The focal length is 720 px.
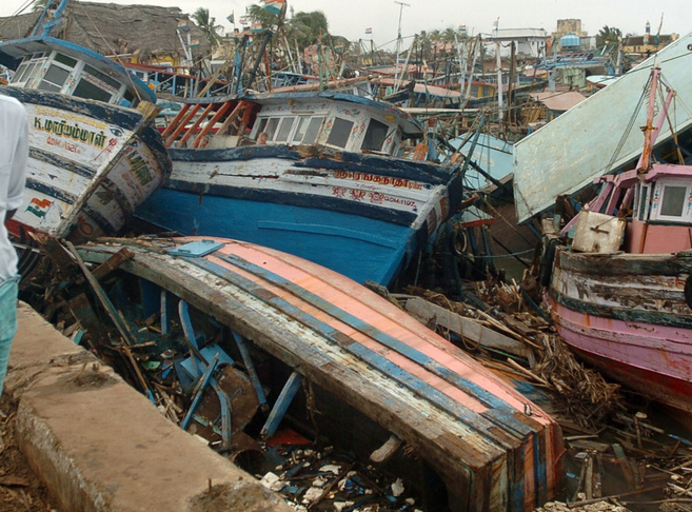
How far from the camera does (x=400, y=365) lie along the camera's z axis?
492 cm

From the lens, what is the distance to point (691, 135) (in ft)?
38.2

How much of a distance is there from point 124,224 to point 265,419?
19.6 ft

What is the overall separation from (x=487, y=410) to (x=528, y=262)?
816cm

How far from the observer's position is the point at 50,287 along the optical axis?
8.11m

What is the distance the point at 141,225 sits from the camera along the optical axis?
1232 cm

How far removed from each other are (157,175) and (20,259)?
7.33 ft

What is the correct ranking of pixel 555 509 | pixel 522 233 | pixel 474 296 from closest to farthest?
pixel 555 509
pixel 474 296
pixel 522 233

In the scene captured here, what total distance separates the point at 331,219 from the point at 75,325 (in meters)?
3.61

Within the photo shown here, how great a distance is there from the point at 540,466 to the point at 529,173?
9379 millimetres

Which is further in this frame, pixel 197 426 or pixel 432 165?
pixel 432 165

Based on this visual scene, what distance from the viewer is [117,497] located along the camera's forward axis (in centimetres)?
255

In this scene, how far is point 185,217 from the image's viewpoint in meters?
11.2

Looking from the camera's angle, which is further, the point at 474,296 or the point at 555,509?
the point at 474,296

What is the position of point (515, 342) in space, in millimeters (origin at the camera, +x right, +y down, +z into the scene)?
(1876, 958, 8021)

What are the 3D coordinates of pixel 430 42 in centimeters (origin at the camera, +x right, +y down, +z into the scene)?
(448, -1134, 3811)

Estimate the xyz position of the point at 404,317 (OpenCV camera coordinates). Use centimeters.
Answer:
(50, 52, 612)

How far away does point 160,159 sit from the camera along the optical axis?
10.0m

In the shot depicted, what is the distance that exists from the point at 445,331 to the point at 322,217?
8.23 ft

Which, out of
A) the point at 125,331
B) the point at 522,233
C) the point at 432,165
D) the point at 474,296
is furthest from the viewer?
the point at 522,233

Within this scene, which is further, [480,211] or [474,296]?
[480,211]

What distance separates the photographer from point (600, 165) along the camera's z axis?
474 inches

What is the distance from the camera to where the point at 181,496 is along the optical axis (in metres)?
2.60
